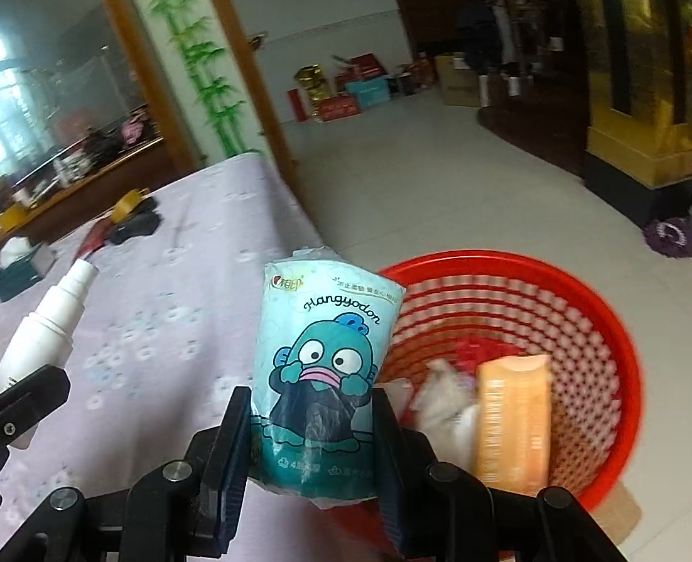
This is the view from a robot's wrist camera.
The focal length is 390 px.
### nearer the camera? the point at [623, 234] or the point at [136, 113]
The point at [136, 113].

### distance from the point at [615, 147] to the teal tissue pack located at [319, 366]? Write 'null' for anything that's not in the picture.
1.899 meters.

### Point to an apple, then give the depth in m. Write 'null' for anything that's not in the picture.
null

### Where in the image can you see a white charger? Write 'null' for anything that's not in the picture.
null

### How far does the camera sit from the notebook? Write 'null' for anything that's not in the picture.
null

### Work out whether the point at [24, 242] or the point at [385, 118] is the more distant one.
The point at [385, 118].

